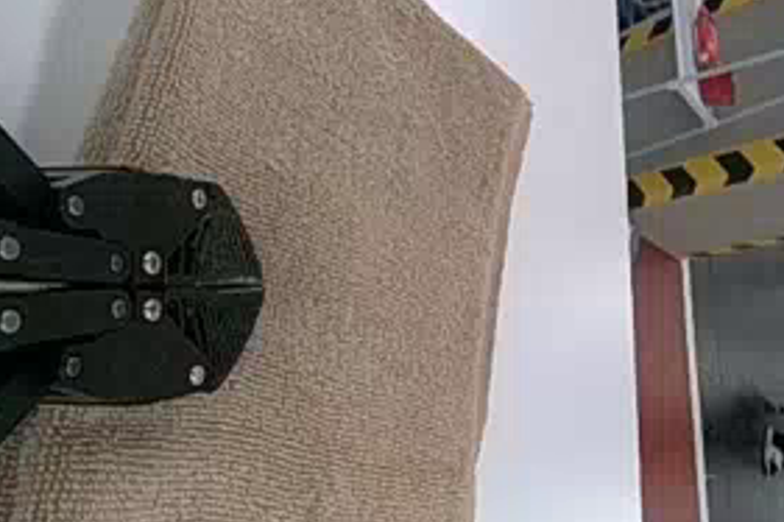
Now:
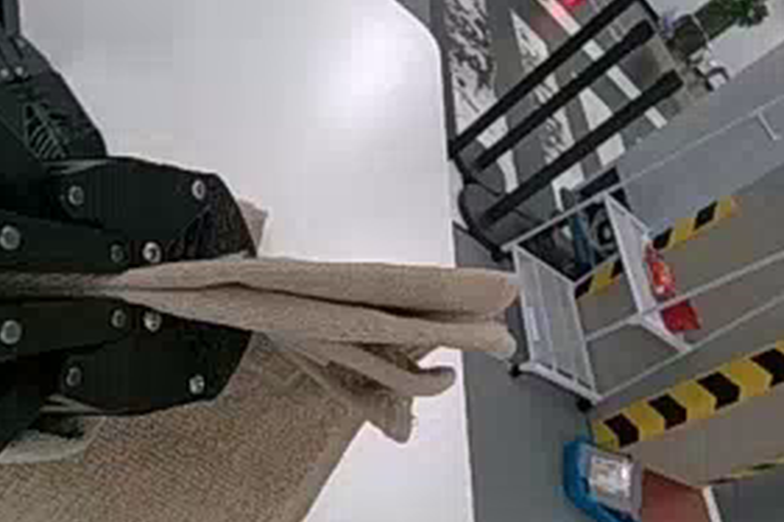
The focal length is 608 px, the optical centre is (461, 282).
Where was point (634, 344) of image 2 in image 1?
[664, 111]
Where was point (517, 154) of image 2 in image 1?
out of view
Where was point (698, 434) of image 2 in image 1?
[701, 207]
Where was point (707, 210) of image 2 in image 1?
out of view
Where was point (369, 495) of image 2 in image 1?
[568, 174]
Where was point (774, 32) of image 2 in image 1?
out of view
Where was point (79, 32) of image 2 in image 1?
out of view
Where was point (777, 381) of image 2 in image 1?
out of view
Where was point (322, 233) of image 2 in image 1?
out of view
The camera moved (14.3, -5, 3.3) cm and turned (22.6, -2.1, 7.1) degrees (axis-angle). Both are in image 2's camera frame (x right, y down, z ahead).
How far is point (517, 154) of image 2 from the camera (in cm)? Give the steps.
In image 1: out of view, so can't triangulate
Depth by eye: about 303.9 cm
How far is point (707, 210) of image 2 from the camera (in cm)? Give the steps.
In image 1: out of view, so can't triangulate
Depth by eye: about 224.7 cm
